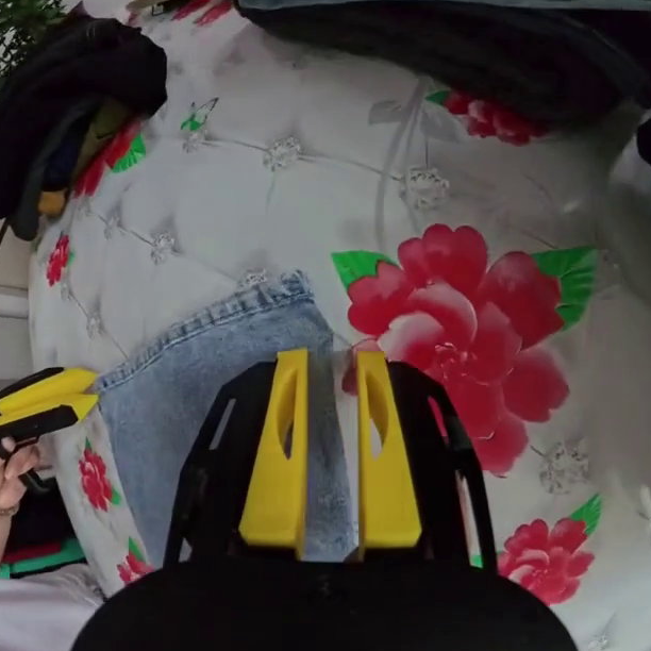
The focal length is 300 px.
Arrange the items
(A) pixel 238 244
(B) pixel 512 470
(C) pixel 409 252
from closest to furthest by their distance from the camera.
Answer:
(B) pixel 512 470, (C) pixel 409 252, (A) pixel 238 244

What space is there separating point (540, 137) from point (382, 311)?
0.161 metres

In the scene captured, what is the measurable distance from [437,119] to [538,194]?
0.083 m

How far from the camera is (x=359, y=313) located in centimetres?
17.1

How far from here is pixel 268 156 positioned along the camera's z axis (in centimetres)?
21.3

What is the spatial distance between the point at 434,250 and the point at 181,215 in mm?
207

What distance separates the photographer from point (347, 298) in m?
0.174

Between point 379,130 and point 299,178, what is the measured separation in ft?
0.215

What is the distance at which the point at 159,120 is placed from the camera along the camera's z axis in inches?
11.59

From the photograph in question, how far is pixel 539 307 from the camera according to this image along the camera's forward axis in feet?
0.449

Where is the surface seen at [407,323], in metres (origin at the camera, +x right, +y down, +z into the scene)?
(0.045, -0.001, 0.161)

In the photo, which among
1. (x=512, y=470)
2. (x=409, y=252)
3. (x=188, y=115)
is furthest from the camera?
(x=188, y=115)

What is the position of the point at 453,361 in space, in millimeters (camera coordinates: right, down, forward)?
(68, 18, 149)

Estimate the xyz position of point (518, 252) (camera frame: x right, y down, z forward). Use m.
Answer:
(0.105, -0.042, 0.144)

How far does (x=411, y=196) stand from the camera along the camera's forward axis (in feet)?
0.560

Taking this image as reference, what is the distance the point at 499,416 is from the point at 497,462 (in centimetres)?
2.5

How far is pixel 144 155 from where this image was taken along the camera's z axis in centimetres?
28.7

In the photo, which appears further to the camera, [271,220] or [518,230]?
[271,220]

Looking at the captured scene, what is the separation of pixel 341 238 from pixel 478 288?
0.084 metres

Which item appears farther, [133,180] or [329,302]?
[133,180]

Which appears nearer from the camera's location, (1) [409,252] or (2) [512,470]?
(2) [512,470]

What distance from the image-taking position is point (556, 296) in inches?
5.27

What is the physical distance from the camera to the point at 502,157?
154mm
